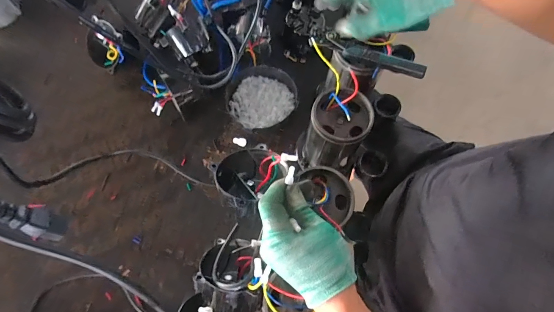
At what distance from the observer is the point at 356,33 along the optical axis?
366mm

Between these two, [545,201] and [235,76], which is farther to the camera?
[235,76]

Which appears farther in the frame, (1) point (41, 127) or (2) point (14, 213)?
(1) point (41, 127)

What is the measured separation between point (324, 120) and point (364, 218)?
0.198 meters

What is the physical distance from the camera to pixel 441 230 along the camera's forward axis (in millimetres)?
321

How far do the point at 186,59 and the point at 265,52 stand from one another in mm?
177

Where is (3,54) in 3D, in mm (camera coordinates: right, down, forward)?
(-647, -239, 727)

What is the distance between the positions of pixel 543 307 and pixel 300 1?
0.641 m

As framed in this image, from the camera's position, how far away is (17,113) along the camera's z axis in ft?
0.794

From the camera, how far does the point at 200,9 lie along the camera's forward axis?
2.123 feet

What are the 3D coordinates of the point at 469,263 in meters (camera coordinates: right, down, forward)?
(0.168, 0.094, 0.268)

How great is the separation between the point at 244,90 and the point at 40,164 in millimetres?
457

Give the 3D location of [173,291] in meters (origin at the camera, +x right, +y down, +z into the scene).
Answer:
(-0.179, 0.234, 0.531)

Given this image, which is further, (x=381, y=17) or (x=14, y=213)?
(x=381, y=17)

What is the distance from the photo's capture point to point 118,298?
533 mm

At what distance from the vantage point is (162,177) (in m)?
0.629

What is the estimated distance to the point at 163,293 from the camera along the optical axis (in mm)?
526

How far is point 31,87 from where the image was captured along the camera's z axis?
743 millimetres

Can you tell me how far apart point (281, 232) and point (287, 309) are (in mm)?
117

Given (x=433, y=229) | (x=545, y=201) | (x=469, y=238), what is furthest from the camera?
(x=433, y=229)

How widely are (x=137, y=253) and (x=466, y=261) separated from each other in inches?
20.08

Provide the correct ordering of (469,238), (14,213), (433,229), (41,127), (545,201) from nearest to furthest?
(545,201), (14,213), (469,238), (433,229), (41,127)

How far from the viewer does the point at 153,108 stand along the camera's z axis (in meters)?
0.634
